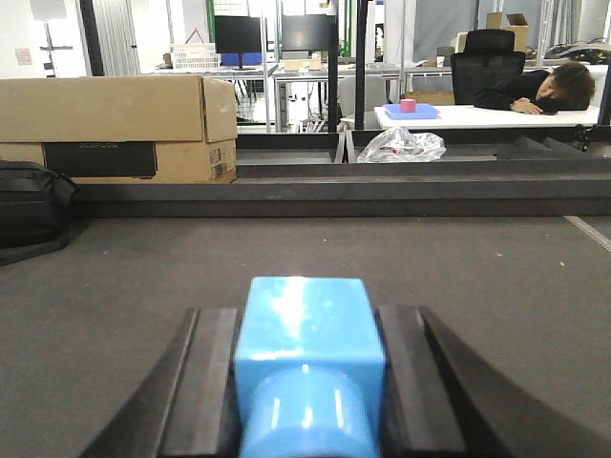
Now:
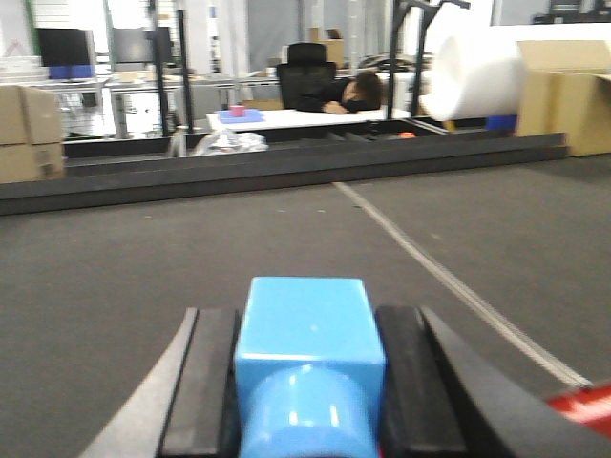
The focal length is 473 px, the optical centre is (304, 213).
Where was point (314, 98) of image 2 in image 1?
[498, 93]
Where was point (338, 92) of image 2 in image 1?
[530, 87]
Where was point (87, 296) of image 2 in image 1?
hidden
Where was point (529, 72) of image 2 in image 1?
out of view
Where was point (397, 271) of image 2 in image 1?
out of view
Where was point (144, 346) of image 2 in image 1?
out of view
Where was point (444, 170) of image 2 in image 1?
out of view
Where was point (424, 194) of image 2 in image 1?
out of view
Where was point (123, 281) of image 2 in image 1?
hidden
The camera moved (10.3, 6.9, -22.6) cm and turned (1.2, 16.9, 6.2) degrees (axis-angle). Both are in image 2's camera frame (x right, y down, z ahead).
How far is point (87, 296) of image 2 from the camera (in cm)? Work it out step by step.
Match in image 1: hidden, so can't triangulate
Depth ≈ 74.5 cm
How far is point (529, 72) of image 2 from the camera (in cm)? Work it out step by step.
Match in image 1: out of view, so can't triangulate
Depth ≈ 147.5 cm
